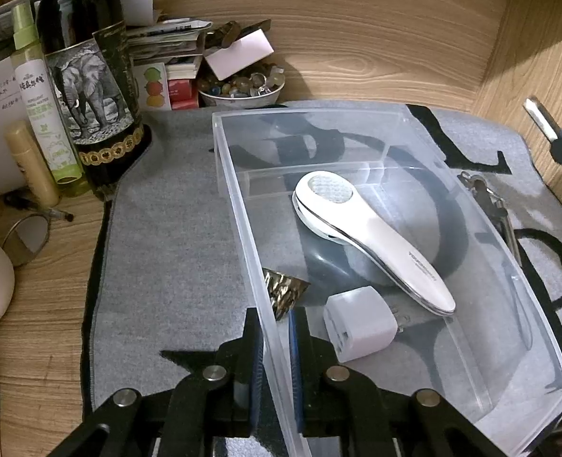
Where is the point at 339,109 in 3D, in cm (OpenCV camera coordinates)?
(4.6, -9.4, 21.4)

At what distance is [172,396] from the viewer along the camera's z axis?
0.210 feet

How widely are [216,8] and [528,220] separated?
483 millimetres

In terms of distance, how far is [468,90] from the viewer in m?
0.445

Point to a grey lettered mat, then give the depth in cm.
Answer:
(168, 240), 21.9 cm

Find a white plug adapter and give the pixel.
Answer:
(359, 323)

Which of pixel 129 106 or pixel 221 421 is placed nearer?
pixel 221 421

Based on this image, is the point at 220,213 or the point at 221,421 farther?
the point at 220,213

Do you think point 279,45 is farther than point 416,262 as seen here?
Yes

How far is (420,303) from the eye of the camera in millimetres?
189

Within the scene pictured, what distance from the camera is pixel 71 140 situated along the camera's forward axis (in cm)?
19.6

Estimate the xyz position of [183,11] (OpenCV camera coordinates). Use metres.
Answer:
(-0.121, -0.278, 0.281)

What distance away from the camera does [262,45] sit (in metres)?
0.286

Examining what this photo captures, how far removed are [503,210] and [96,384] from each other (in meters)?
0.419

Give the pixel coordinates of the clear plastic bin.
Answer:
(452,241)

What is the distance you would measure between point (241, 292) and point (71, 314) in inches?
5.52

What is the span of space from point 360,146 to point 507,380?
0.785 feet

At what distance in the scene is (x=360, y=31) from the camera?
1.148 feet

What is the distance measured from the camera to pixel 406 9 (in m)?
0.321

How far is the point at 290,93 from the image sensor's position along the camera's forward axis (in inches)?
16.14
